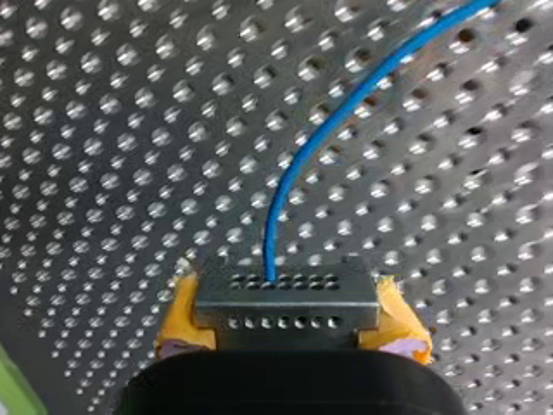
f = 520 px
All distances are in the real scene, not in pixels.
Pixel (462, 383) and pixel (457, 114) are 16.1 cm apart.
Going straight from pixel (137, 134) to pixel (163, 73) covers 3.6 cm.
The estimated distance from pixel (457, 300) to pixel (375, 31) is 14.0 cm.
Looking through the camera, pixel (457, 300) is about 26.4 cm away.
Pixel (137, 134) is at a depth of 25.7 cm.
For pixel (457, 114) versus pixel (400, 315), the deeper object is pixel (457, 114).
